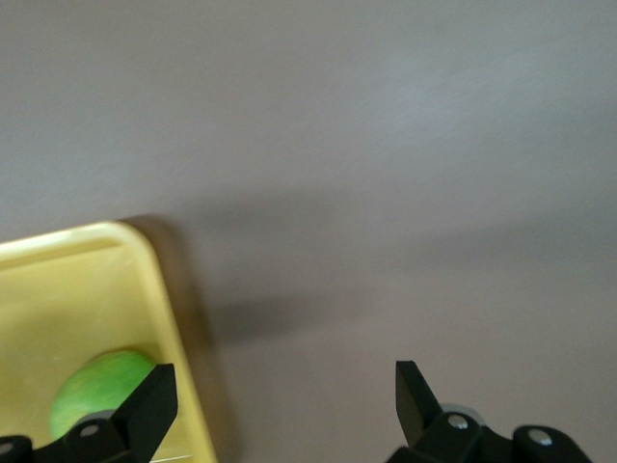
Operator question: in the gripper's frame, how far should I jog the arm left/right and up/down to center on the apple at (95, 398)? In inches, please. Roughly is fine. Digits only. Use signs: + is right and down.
-6, 3
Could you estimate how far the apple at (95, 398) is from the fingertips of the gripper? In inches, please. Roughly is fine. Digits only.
8
